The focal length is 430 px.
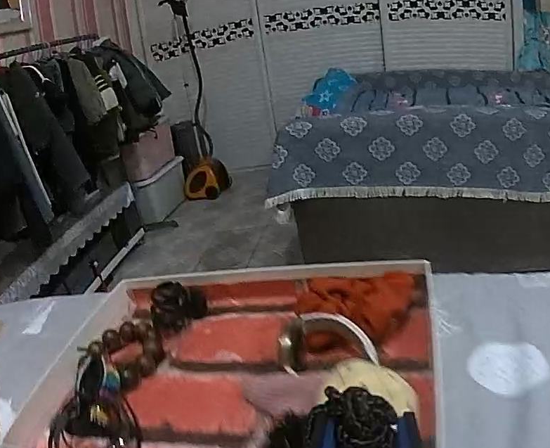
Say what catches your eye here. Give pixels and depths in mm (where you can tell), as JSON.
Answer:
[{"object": "wooden bead bracelet", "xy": [131, 338]}, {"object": "white tray", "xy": [436, 342]}, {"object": "black scrunchie", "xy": [176, 299], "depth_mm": 402}, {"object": "orange scrunchie", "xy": [362, 289]}, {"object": "metal bangle", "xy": [320, 335]}]

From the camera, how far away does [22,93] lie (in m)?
1.604

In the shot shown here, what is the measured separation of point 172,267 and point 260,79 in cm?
180.4

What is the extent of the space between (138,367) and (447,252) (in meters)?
1.409

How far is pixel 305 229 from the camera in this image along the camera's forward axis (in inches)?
63.45

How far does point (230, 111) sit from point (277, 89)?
0.426 metres

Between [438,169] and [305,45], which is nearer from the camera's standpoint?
[438,169]

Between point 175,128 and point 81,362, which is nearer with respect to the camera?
point 81,362

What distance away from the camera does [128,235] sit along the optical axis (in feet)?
8.522

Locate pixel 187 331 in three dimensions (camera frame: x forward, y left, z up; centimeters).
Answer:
(40.4, 8.7, -10.0)

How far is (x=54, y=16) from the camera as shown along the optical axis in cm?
239.6

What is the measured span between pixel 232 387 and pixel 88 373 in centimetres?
12.4

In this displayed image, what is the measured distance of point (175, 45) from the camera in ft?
11.090

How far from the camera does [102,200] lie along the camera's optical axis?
7.732 ft

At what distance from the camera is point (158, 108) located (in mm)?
2551

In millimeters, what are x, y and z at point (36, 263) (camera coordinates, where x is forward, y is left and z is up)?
(1781, 1112, -121)

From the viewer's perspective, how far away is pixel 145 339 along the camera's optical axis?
38.2 cm

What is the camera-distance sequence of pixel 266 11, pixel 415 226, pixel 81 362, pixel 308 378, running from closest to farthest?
pixel 308 378 < pixel 81 362 < pixel 415 226 < pixel 266 11
